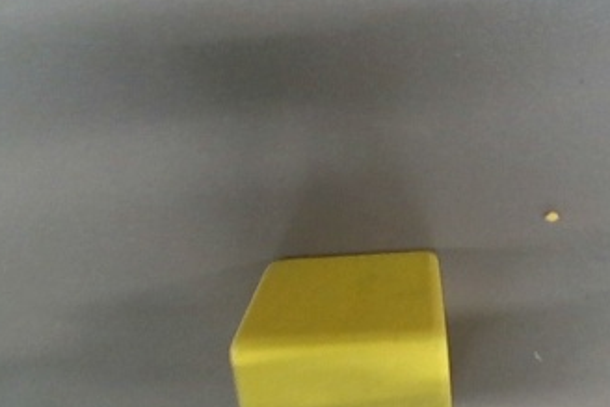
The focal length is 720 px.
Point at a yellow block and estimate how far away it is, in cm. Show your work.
Location: (344, 385)
Edges: (237, 394), (449, 380)
Apparent size = sqrt((449 - 237)**2 + (394 - 380)**2) = 212 px
True size ~ 5.0 cm
Distance = focal length * true size / apparent size = 720 * 5.0 / 212 = 17.0 cm
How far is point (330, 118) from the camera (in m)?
0.197
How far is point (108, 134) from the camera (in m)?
0.200
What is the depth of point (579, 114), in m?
0.194
